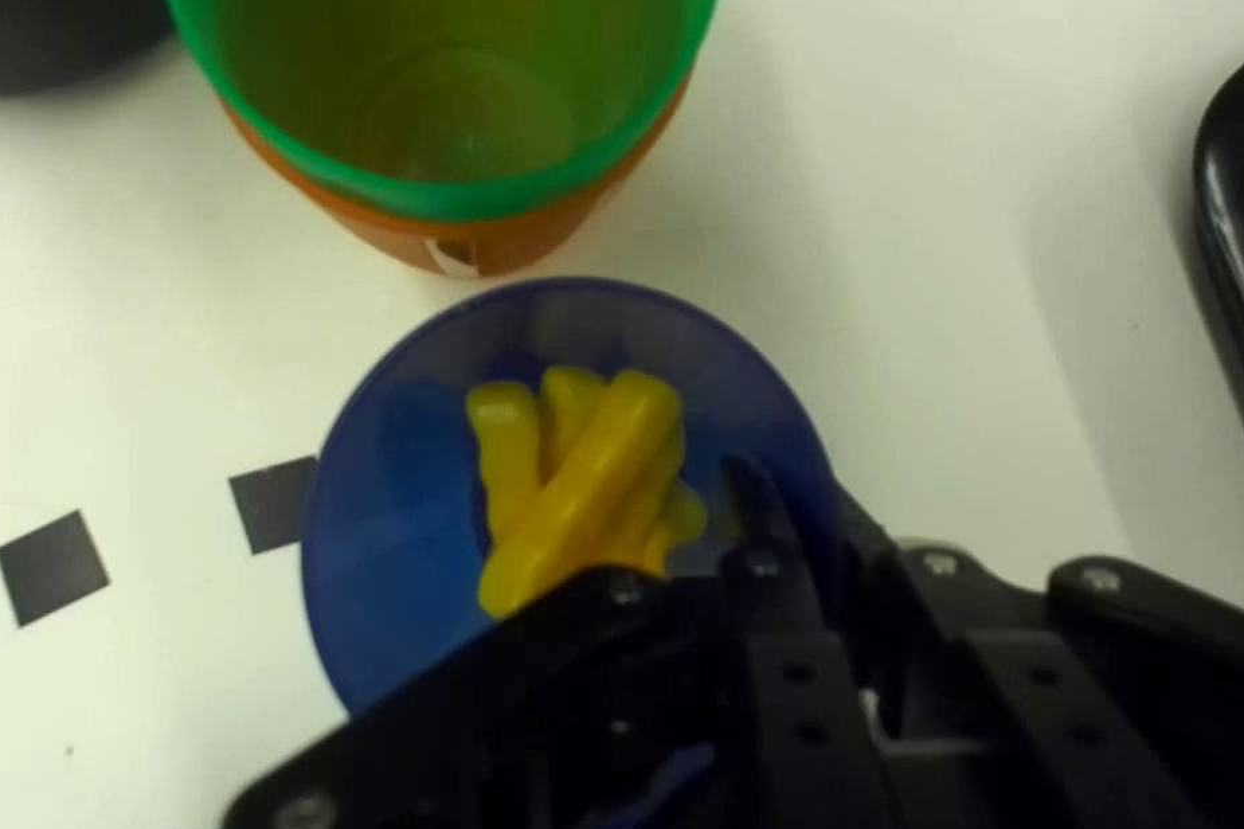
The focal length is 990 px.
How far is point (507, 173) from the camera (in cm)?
21.7
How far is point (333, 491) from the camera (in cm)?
15.5
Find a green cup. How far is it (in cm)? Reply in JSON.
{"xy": [449, 50], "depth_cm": 21.3}
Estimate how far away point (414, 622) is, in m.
0.15
